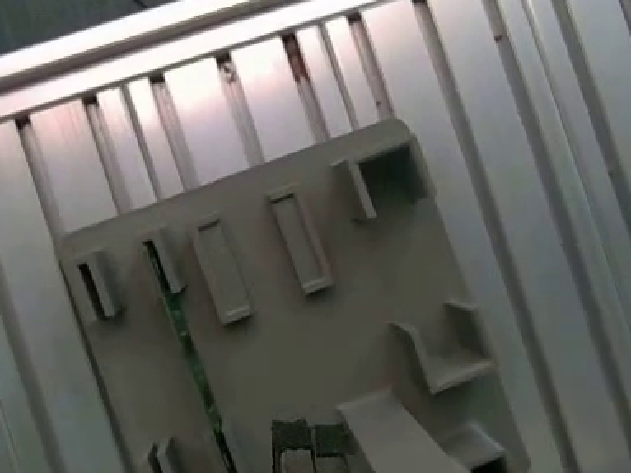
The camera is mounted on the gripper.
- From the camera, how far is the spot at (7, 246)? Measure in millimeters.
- 355 millimeters
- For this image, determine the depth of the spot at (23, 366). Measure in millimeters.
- 357 millimeters
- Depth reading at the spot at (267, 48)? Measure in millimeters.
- 368 millimeters
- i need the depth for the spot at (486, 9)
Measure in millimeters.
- 387 millimeters
